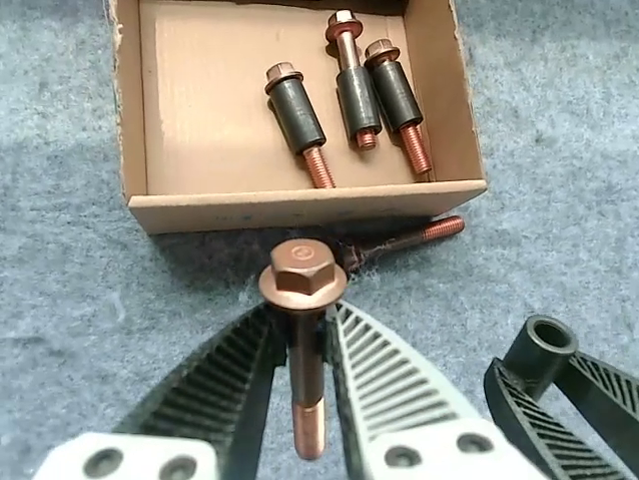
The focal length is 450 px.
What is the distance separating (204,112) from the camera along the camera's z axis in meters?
0.232

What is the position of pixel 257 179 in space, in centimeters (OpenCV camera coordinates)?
(-3.1, -3.1, 23.0)

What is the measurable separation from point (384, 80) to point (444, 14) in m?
0.042

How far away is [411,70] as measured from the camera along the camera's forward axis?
0.861 ft

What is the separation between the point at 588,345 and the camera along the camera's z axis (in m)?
0.254

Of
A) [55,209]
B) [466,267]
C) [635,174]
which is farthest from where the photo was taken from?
[635,174]

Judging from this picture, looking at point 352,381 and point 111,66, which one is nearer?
point 352,381

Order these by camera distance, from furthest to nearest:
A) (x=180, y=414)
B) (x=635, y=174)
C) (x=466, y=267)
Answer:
(x=635, y=174) → (x=466, y=267) → (x=180, y=414)

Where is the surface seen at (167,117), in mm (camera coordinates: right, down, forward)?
(-76, -61, 227)

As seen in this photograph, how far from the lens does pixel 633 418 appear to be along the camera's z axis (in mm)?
150

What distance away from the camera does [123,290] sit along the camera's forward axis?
20.8cm

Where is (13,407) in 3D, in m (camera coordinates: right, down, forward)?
(-0.129, 0.070, 0.190)

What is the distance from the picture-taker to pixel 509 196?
26.2cm

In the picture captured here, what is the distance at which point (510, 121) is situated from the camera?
273 millimetres

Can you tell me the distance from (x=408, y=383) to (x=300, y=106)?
0.537 feet

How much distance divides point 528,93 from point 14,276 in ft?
0.967

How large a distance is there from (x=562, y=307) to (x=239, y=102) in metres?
0.210

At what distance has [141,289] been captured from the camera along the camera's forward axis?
0.210 metres

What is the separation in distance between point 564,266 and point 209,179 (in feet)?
0.667

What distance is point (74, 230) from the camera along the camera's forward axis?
0.209 metres

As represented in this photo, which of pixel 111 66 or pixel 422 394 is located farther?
pixel 111 66

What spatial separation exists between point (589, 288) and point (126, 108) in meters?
0.259

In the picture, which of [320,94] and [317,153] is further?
[320,94]
